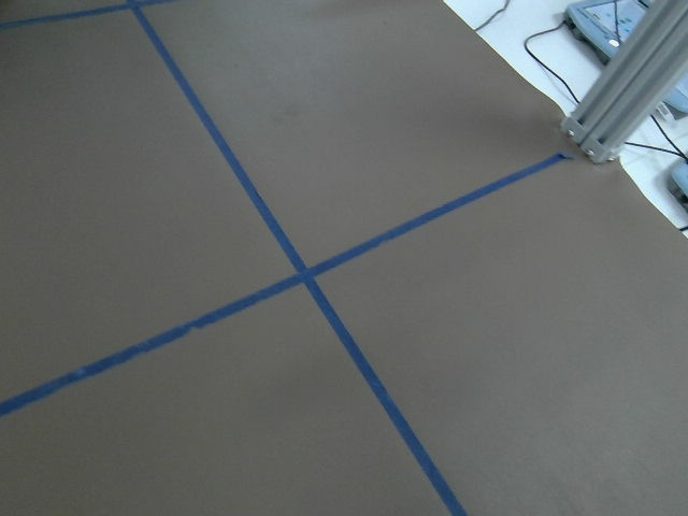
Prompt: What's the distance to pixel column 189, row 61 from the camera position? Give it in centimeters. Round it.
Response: Approximately 54 centimeters

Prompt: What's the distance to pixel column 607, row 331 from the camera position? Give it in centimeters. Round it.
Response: Approximately 46 centimeters

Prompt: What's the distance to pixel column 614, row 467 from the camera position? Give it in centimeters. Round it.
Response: Approximately 39 centimeters

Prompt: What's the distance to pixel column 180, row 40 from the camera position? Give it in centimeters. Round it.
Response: Approximately 56 centimeters

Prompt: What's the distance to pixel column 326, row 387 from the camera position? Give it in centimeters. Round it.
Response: Approximately 38 centimeters

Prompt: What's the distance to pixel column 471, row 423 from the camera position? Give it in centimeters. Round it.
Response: Approximately 39 centimeters

